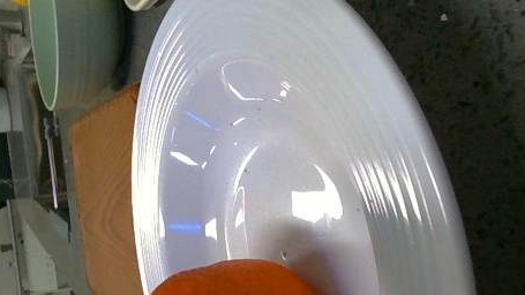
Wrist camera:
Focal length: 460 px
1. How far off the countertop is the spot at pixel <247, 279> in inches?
1.4 inches
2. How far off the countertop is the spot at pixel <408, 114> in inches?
1.3 inches
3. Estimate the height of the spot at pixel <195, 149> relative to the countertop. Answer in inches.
0.8 inches
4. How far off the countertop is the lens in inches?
4.4 inches
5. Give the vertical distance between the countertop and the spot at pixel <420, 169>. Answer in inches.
1.3 inches
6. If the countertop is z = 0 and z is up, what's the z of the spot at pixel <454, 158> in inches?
0.0 inches
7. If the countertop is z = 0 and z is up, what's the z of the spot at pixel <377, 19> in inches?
0.0 inches
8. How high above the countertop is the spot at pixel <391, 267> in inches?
1.2 inches
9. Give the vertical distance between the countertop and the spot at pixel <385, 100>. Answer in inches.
1.3 inches
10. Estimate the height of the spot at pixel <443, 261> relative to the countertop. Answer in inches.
1.3 inches
